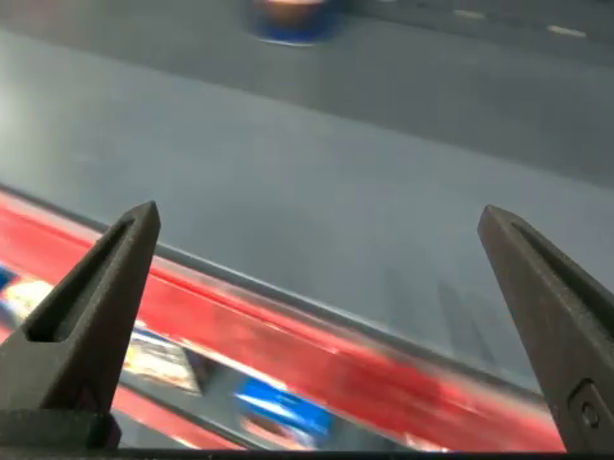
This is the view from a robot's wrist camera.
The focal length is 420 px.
Along the camera's viewing axis, the surface at (x=406, y=165) is 10.5 inches out.
As the crow flies, the surface at (x=481, y=86) to the surface at (x=252, y=175) is 7.6 inches.
Between the surface at (x=481, y=86) and the surface at (x=379, y=164), the more distant from the lens is the surface at (x=481, y=86).
